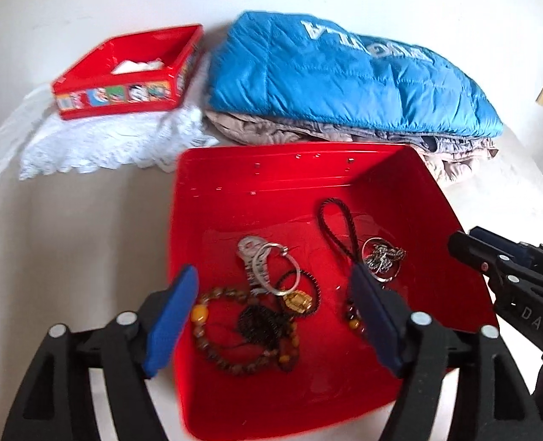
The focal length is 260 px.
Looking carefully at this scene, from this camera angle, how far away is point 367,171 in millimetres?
285

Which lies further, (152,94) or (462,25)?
(462,25)

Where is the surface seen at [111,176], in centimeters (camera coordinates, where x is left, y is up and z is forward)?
(19.9, 5.2, 27.7)

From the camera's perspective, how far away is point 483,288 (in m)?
0.166

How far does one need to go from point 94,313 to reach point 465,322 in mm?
345

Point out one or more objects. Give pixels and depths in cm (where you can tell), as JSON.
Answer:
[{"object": "silver watch", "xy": [256, 268], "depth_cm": 21.8}, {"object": "metal ring", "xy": [278, 270]}, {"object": "amber bead bracelet", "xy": [231, 361]}, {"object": "smaller red tin", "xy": [121, 94], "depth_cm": 29.2}, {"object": "dark chain", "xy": [263, 323]}, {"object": "lace cloth", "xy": [104, 141]}]

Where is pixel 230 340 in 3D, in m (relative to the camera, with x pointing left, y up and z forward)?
(0.033, -0.098, 0.196)

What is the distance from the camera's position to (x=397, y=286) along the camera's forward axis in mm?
234

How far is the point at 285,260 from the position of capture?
243 mm

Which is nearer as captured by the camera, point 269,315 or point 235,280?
point 269,315

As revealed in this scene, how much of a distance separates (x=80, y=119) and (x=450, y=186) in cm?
57.0

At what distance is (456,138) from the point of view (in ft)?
1.056

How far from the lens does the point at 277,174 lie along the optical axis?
26.8 cm

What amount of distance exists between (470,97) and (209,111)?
0.404m

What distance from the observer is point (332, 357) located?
7.67 inches

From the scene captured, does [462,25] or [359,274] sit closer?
[359,274]

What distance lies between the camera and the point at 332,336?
205mm

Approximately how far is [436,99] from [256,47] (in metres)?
0.253
